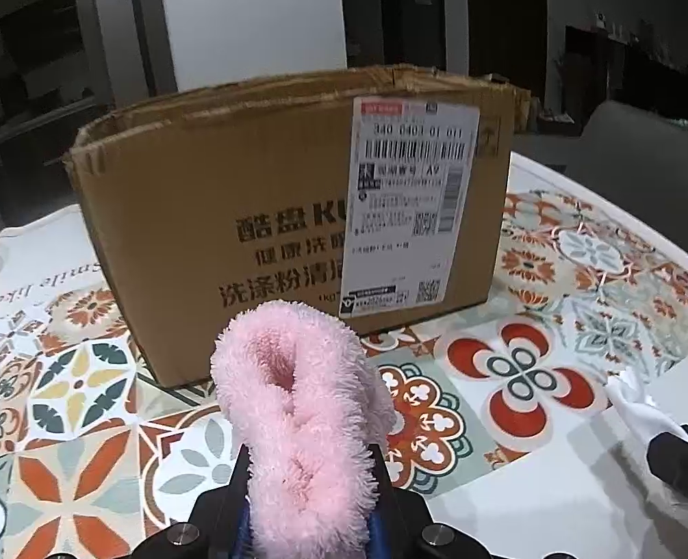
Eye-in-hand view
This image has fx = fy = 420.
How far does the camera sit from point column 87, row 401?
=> Close to 22.4 cm.
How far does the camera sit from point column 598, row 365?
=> Close to 23.7 cm.
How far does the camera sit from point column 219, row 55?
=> Close to 120.4 cm.
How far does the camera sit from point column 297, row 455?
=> Close to 8.7 cm.
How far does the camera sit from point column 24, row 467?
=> Close to 17.8 cm.
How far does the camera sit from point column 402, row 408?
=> Close to 21.6 cm.
